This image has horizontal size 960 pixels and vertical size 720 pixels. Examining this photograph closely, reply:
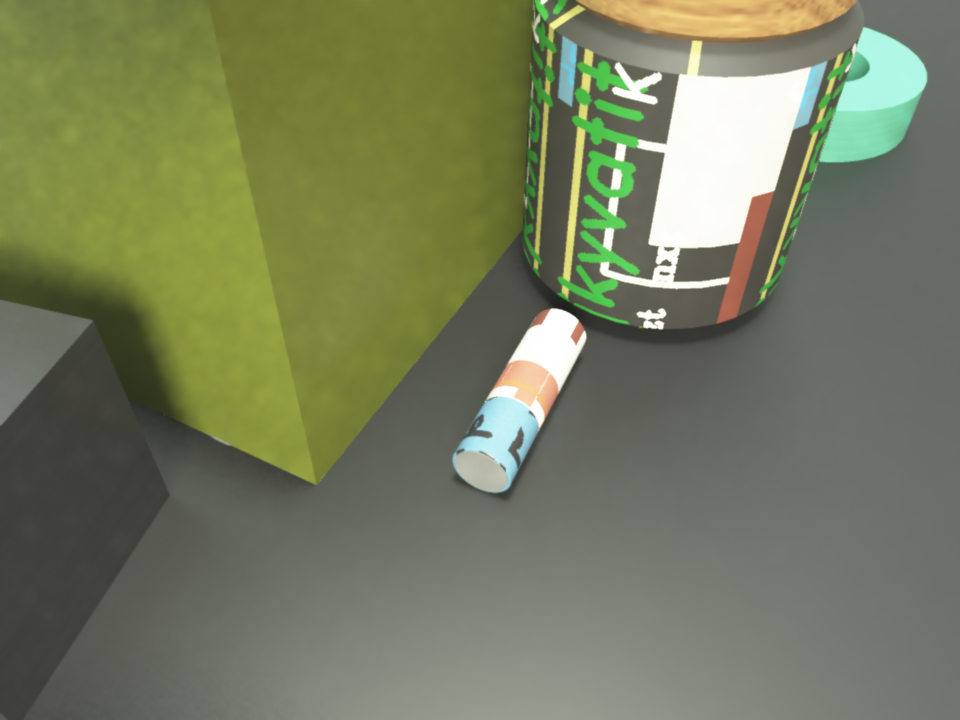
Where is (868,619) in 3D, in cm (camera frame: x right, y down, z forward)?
(7.9, 5.3, 17.4)

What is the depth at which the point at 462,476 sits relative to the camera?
19.5 centimetres

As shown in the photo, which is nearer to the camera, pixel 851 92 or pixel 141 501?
pixel 141 501

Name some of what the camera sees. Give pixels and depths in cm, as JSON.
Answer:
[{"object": "battery", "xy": [519, 402], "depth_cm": 19.6}]

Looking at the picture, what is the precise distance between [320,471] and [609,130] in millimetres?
101

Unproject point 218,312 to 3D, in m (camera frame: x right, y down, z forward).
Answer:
(-0.051, -0.009, 0.168)

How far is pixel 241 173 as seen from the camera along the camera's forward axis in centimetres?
13.7

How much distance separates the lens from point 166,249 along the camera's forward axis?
0.16 meters

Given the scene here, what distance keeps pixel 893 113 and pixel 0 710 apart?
29.3cm

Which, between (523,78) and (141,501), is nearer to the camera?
(141,501)

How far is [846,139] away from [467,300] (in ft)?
0.47

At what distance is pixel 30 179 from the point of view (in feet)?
0.56

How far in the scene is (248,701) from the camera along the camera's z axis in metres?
0.16

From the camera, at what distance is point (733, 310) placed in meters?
0.23

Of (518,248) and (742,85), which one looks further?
(518,248)

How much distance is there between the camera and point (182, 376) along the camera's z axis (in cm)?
19.3

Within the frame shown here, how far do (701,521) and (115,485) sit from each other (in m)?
0.12

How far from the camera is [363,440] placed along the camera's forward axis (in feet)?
0.68
